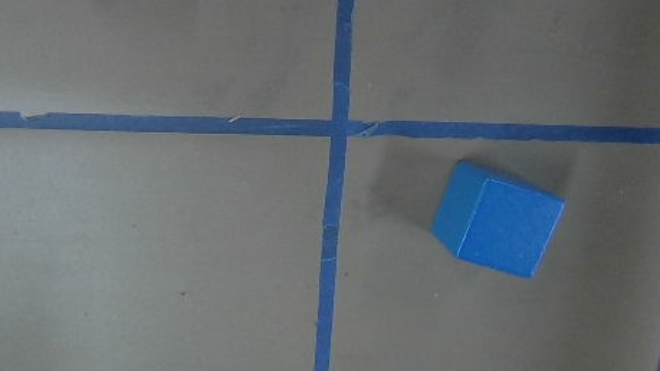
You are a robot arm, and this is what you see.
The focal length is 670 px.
Tell me if the blue block would slide into a 100 millimetres opening without touching the sides. Answer: Yep.
